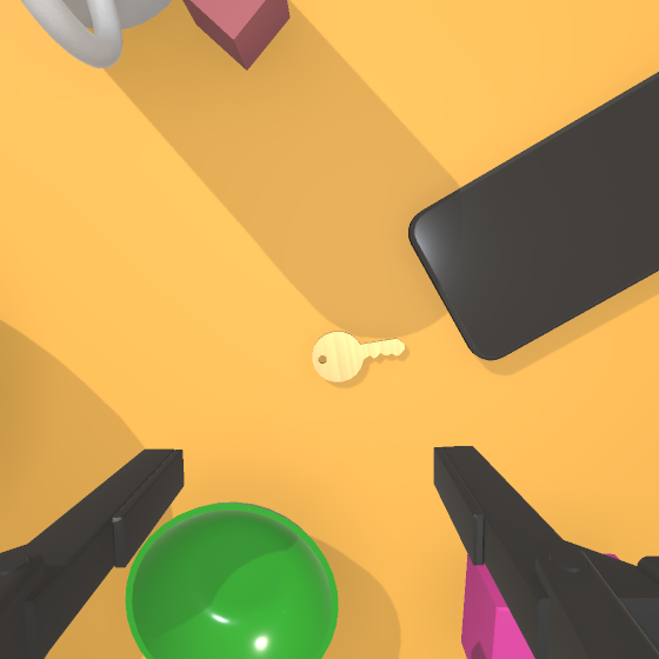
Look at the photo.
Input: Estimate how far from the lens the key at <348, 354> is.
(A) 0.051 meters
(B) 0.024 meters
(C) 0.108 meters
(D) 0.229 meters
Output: (D) 0.229 meters
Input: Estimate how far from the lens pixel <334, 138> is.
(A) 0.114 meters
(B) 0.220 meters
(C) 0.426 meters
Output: (B) 0.220 meters
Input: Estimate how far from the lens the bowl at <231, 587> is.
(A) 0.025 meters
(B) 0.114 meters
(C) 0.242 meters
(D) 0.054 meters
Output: (C) 0.242 meters
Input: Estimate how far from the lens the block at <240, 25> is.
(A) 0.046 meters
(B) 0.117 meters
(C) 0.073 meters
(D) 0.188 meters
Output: (D) 0.188 meters
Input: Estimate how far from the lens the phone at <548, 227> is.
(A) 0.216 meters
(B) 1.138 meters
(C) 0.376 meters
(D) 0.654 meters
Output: (A) 0.216 meters
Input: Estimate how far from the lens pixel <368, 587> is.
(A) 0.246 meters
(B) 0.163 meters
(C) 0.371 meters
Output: (A) 0.246 meters
